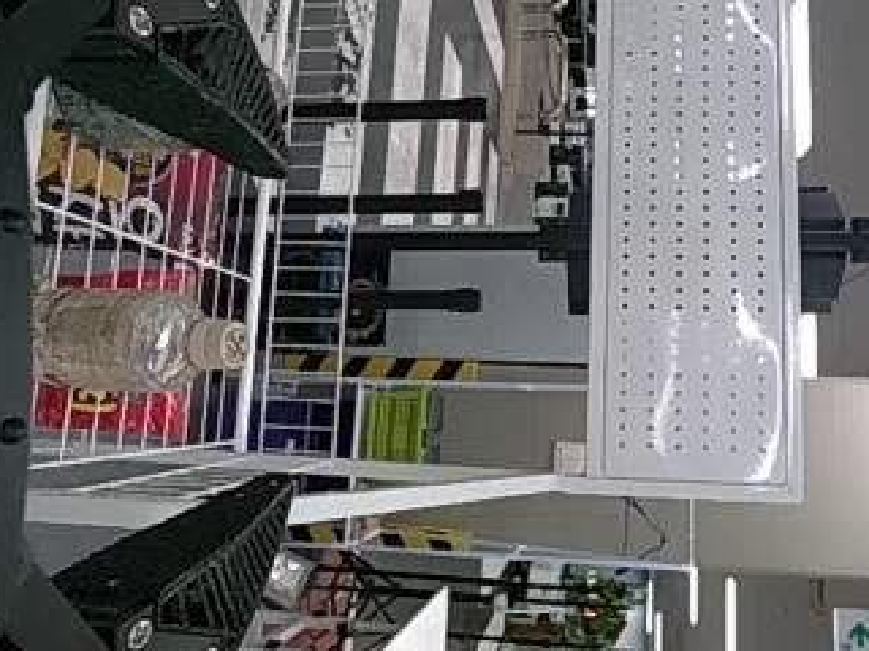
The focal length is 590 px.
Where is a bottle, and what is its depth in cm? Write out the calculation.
Pixel: (126, 340)
Endpoints: (141, 291), (141, 389)
Size in the image = 389 − 291 = 98 px
True size ≈ 5.8 cm
Depth = focal length × true size / size in the image = 590 × 5.8 / 98 = 34.9 cm
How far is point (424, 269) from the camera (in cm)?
237.6
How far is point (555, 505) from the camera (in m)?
2.149
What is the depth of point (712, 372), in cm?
53.8
